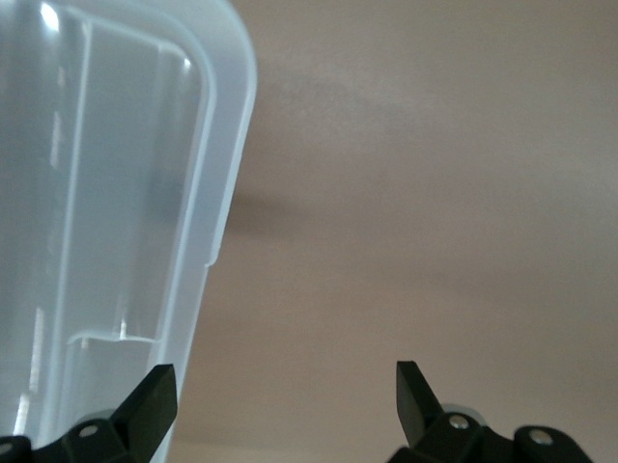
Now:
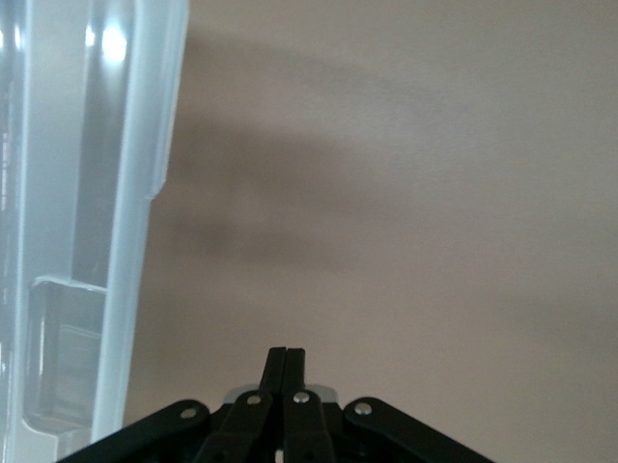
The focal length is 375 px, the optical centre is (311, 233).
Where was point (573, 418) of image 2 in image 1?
[496, 381]
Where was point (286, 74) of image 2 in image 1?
[269, 90]
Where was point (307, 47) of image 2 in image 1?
[291, 65]
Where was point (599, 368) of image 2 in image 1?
[518, 342]
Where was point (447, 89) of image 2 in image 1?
[417, 113]
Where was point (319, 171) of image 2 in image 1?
[298, 184]
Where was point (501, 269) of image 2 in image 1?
[452, 268]
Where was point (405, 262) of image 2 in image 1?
[372, 266]
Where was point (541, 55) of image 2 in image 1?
[495, 88]
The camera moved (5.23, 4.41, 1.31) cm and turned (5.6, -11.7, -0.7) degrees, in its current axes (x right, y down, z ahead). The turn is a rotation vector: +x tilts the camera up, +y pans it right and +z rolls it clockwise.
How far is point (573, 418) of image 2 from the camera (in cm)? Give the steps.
Match in image 1: (496, 381)
Lens distortion: small
Without the rotation = (496, 381) rotated by (-5.6, 11.7, 0.7) degrees = (614, 454)
Parallax in x = 614 - 573 = 41 px
Pixels from centre = 614 - 311 = 303 px
Depth = (focal length · move right - pixels from centre · move ahead) / parallax = (375 · 5.23 - 303 · 1.31) / 41 = (1961.25 - 396.93) / 41 = 1564.32 / 41 = 38.2 cm
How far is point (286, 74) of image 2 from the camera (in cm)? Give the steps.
Match in image 1: (269, 90)
Lens distortion: small
Without the rotation = (269, 90) rotated by (-5.6, 11.7, 0.7) degrees = (347, 131)
Parallax in x = 347 - 286 = 61 px
Pixels from centre = 347 - 311 = 36 px
Depth = (focal length · move right - pixels from centre · move ahead) / parallax = (375 · 5.23 - 36 · 1.31) / 61 = (1961.25 - 47.16) / 61 = 1914.09 / 61 = 31.4 cm
